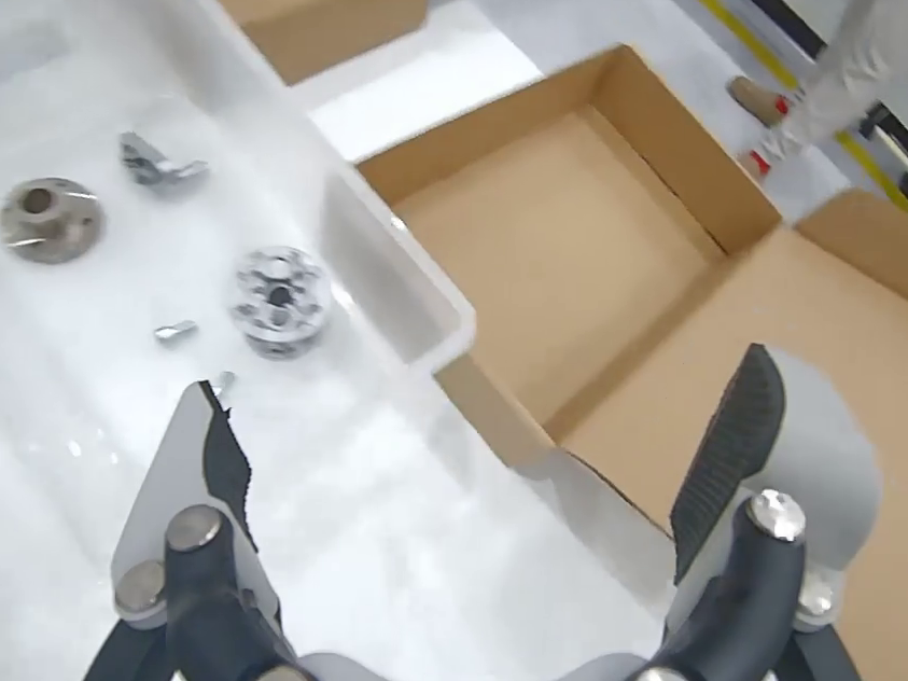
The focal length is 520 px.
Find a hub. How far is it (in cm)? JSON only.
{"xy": [282, 294], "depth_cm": 31.8}
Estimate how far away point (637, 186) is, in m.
0.488
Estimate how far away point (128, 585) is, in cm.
7.6
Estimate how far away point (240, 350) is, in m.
0.319
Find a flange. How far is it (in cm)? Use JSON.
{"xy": [49, 221], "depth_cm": 28.7}
